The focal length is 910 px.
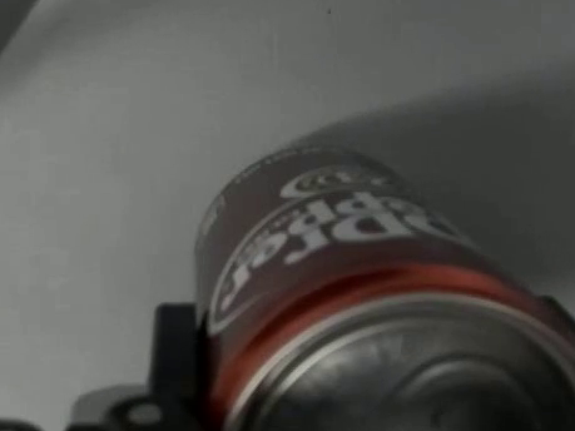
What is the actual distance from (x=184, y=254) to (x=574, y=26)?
11.1 centimetres

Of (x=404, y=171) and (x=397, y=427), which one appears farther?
(x=404, y=171)

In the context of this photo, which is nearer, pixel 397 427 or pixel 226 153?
pixel 397 427

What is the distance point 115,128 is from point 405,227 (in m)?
0.101

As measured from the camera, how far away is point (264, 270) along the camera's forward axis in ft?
0.480

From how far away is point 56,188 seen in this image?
230 mm

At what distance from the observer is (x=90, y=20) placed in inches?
8.45

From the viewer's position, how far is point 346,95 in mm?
230

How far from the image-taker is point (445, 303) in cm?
12.8

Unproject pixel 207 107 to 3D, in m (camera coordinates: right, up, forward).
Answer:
(-0.020, 0.027, 0.227)

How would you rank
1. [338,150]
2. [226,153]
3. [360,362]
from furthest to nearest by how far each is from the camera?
[226,153] > [338,150] > [360,362]

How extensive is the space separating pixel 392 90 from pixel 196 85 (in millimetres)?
49

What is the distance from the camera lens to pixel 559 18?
0.752ft

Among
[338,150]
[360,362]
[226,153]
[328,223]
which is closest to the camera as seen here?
[360,362]

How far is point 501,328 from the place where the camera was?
0.129 metres

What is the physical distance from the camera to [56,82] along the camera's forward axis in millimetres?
219

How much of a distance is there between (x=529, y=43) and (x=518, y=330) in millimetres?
119

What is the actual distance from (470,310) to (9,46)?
136mm

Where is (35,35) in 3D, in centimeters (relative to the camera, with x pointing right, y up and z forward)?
(-6.0, 4.3, 21.4)

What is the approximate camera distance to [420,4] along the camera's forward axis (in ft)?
0.733

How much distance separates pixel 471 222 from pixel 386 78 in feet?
0.154

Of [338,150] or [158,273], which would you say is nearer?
[338,150]

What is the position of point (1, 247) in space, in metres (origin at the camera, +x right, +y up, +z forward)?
(-0.075, -0.008, 0.234)
